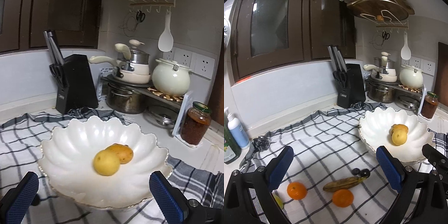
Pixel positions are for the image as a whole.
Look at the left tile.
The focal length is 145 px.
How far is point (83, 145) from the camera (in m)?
0.394
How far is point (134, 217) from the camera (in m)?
0.236
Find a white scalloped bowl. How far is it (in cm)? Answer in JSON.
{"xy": [73, 139], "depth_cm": 38.7}
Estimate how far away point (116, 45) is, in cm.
39.2
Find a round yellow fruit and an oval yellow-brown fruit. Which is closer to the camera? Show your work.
Round yellow fruit: at (106, 162), depth: about 30.1 cm
Oval yellow-brown fruit: at (123, 153), depth: about 33.5 cm
Compare the depths: 30.1 < 33.5
Closer to the camera: round yellow fruit
